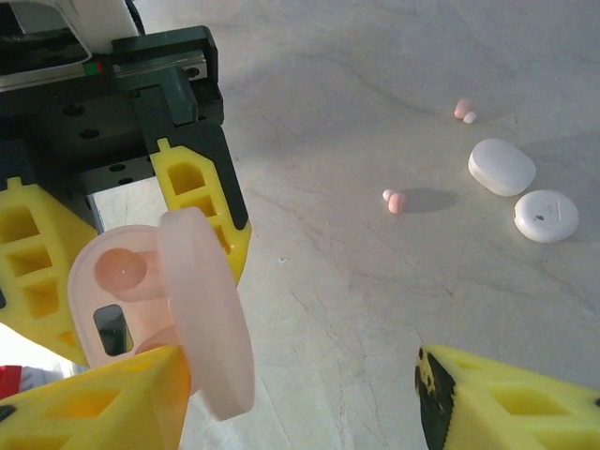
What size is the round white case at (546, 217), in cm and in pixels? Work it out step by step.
Physical size ≈ 4.9 cm
Edges: (546, 189), (546, 243)
Size in the image = 243 − 189 = 54 px
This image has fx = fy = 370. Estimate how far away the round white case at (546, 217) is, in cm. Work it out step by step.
Depth = focal length × physical size / size in the image = 370 × 4.9 / 54 = 33.6 cm
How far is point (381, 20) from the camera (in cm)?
47.1
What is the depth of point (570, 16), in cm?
41.8
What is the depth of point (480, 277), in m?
0.33
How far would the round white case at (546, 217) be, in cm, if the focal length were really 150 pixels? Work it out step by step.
Depth = focal length × physical size / size in the image = 150 × 4.9 / 54 = 13.6 cm
